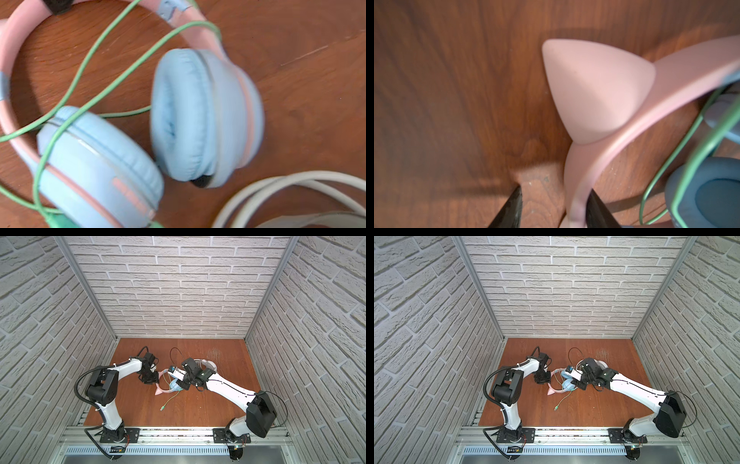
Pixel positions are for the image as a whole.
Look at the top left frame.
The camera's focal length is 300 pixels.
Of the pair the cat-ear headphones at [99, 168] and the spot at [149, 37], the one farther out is the spot at [149, 37].
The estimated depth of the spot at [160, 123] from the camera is 22.7 centimetres.
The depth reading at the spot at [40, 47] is 23.4 centimetres.
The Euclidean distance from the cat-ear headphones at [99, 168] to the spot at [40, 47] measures 12.9 centimetres.
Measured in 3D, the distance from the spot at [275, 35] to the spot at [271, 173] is 12.0 centimetres.
